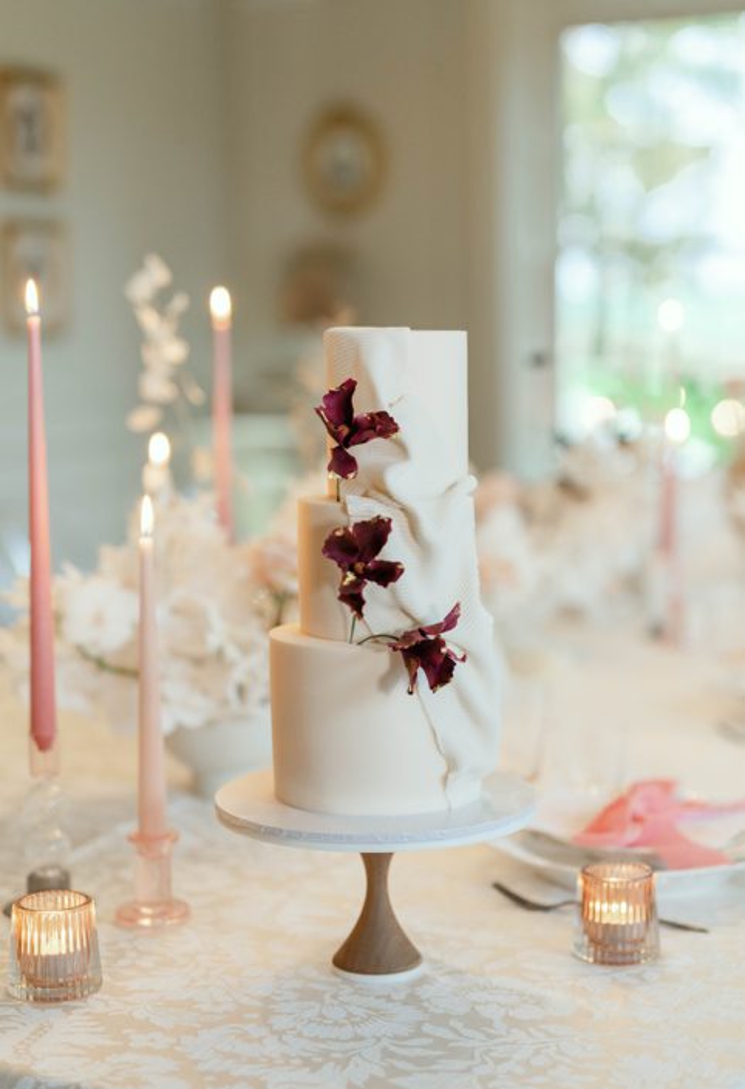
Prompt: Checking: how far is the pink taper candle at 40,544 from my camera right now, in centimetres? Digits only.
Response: 192.0

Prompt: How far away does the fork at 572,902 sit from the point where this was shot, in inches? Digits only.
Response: 76.2

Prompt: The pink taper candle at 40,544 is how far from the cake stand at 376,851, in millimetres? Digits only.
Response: 399

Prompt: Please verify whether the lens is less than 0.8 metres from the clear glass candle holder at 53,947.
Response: no

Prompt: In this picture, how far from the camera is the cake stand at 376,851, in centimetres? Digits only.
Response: 170.3

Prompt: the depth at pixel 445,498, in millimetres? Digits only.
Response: 1733

